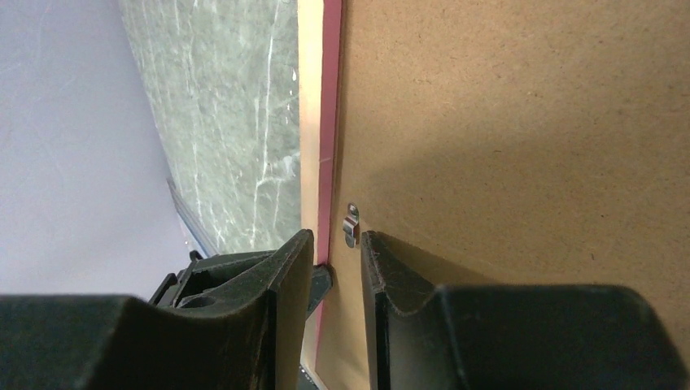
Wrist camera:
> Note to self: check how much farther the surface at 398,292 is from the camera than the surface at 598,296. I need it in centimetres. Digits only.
4.7
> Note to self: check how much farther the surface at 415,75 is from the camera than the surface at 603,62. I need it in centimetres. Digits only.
3.6
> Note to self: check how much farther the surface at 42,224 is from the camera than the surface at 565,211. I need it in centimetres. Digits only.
44.2
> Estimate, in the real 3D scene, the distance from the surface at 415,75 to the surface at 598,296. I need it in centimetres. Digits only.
8.6
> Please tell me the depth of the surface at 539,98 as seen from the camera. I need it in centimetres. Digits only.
8.2
